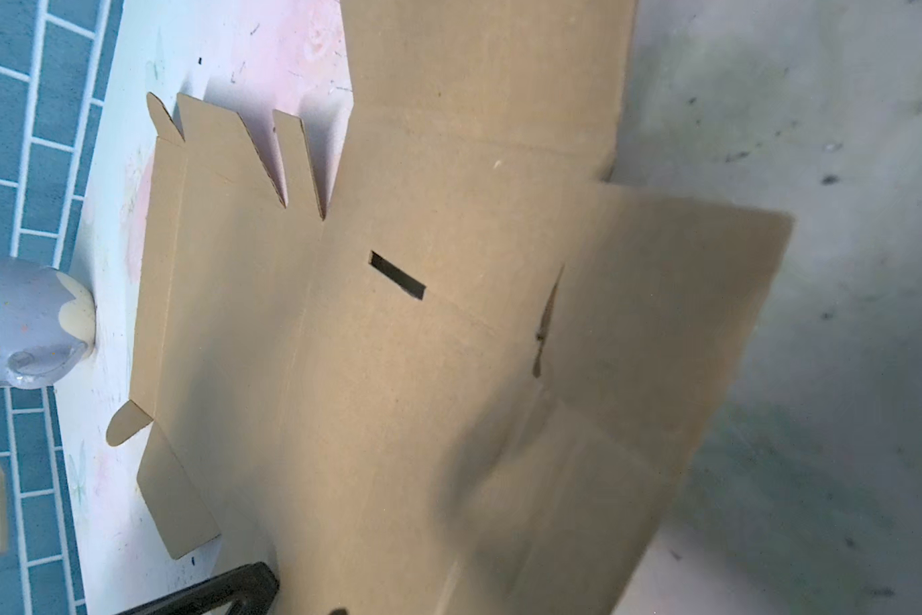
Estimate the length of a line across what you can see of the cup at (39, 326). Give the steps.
Physical size ≈ 12.1 cm
Endpoints: (39, 264), (39, 388)
Apparent size = 388 - 264 = 124 px
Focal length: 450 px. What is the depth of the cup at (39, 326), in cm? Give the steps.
Distance from the camera = focal length * physical size / apparent size = 450 * 12.1 / 124 = 43.9 cm
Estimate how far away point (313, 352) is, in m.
0.185
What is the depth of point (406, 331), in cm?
14.4
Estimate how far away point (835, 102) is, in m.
0.092
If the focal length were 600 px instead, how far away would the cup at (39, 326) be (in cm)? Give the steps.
Distance from the camera = focal length * physical size / apparent size = 600 * 12.1 / 124 = 58.5 cm
